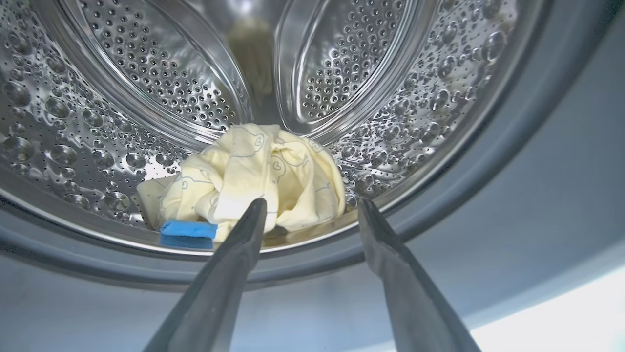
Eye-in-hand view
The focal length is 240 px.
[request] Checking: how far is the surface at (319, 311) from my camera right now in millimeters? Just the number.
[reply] 162
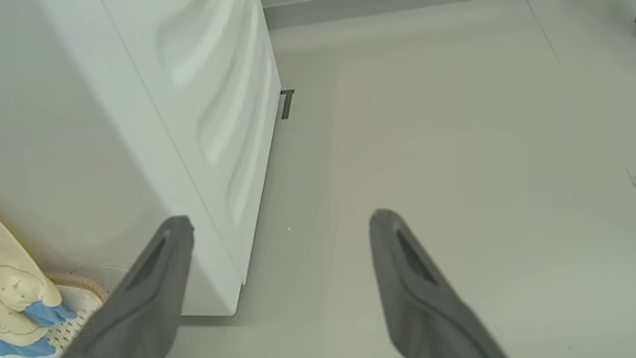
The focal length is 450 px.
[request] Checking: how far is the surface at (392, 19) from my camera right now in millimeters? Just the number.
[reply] 920
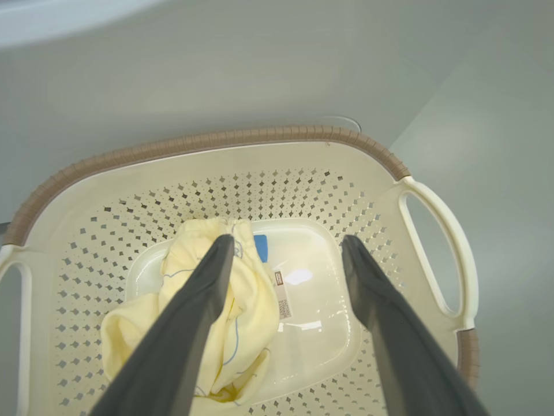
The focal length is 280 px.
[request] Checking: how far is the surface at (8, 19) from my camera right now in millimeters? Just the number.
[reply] 135
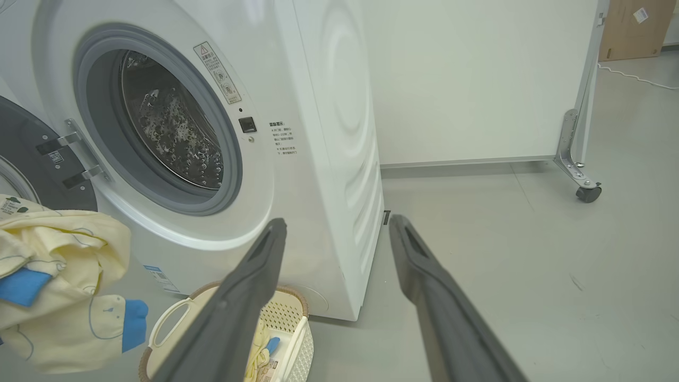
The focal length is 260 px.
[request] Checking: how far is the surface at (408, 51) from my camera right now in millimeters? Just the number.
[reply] 826
